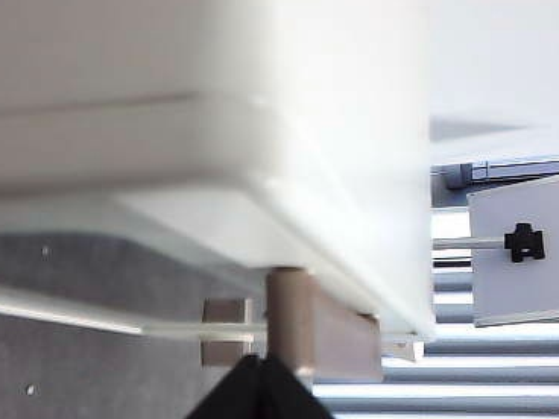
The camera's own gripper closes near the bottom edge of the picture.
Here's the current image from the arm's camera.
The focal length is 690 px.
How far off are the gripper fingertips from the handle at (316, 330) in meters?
0.056 m in a straight line.
